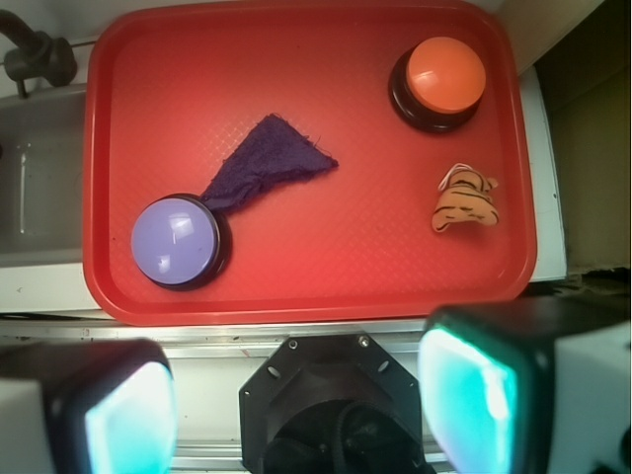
Find the lavender-blue button. Give the pixel, then the depth in inches.
(178, 240), 10.5 in
need distance pixel (469, 208) to pixel (30, 322)
Tell me briefly.
Close to 16.3 in.
Depth to pixel (257, 184), please. Answer in a sentence.
The camera is 11.2 in from pixel (257, 184).
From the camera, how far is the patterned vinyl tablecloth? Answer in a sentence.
I'd need a view that shows the patterned vinyl tablecloth, and this one doesn't.
Report the depth value at the red tray at (374, 268). Answer in a sentence.
I'd estimate 11.7 in.
please estimate depth for the dark blue knitted cloth
Tell me briefly.
11.1 in from the camera.
